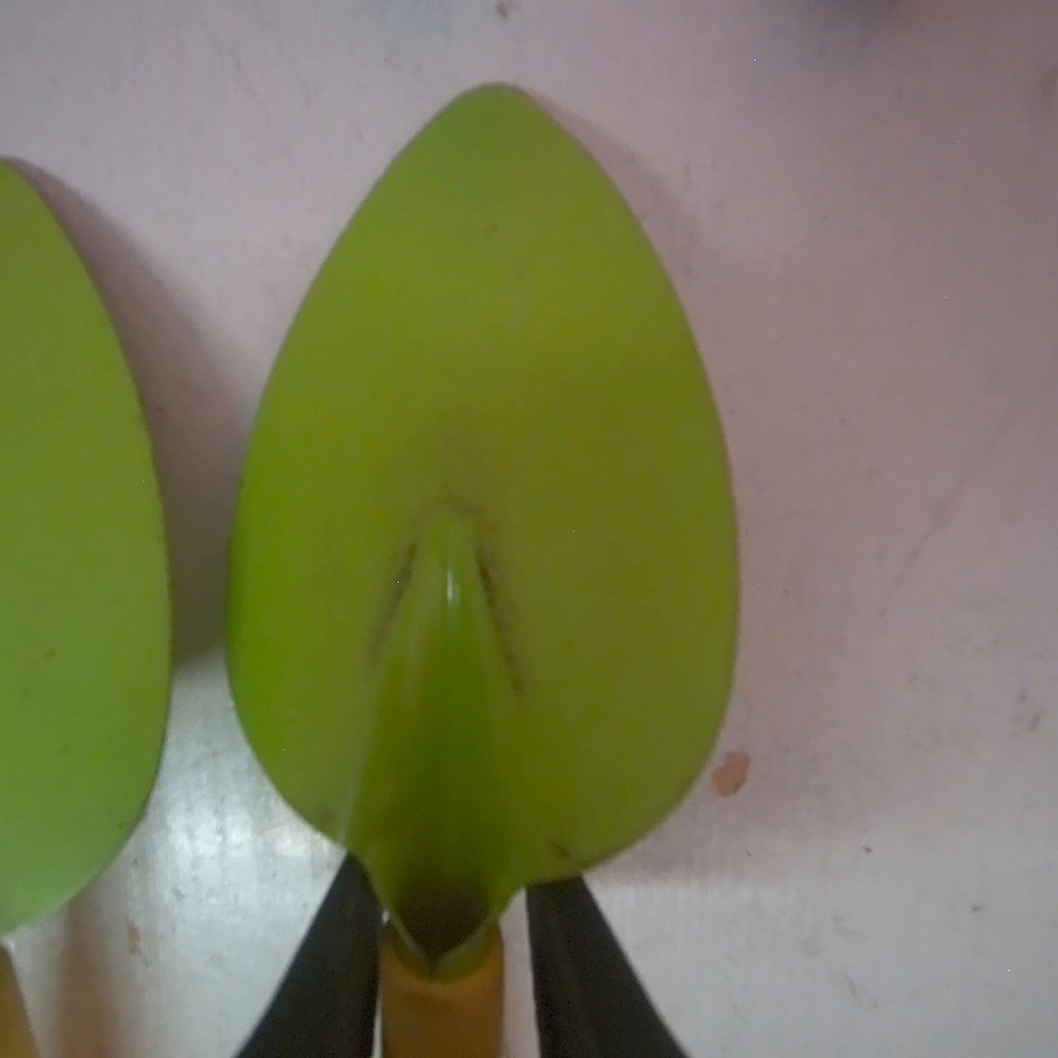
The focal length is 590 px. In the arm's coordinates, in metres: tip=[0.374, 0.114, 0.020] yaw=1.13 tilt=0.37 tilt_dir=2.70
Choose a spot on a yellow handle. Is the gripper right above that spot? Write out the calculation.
Yellow handle: at (442, 1019)
Spot straight below the gripper: (455, 866)
Error right in the image ≈ -0.001 m
Error up in the image ≈ -0.004 m
Image right, in the arm's axes = (cos(yaw), sin(yaw)) = (cos(1.13), sin(1.13)) = (0.427, 0.904)
Image up, in the arm's axes = (-sin(yaw), cos(yaw)) = (-0.904, 0.427)
Move = error right × image right + error up × image up = -0.001 × (0.427, 0.904) + (-0.004) × (-0.904, 0.427) = (0.003, -0.003) m
Target = tip + move = (0.374, 0.114) + (0.003, -0.003) = (0.377, 0.111) m
Length of the move = √(0.003² + (-0.003)²) = 0.004 m
Lined up (within 0.02 m)? 0.004 < 0.02, so yes
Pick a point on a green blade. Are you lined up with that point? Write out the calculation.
Green blade: at (430, 762)
Spot straight below the gripper: (455, 866)
Error right in the image ≈ -0.003 m
Error up in the image ≈ 0.026 m
Image right, in the arm's axes = (cos(yaw), sin(yaw)) = (cos(1.13), sin(1.13)) = (0.427, 0.904)
Image up, in the arm's axes = (-sin(yaw), cos(yaw)) = (-0.904, 0.427)
Move = error right × image right + error up × image up = -0.003 × (0.427, 0.904) + 0.026 × (-0.904, 0.427) = (-0.025, 0.008) m
Target = tip + move = (0.374, 0.114) + (-0.025, 0.008) = (0.349, 0.122) m
Length of the move = √((-0.025)² + 0.008²) = 0.026 m
Lined up (within 0.02 m)? 0.026 ≥ 0.02, so no
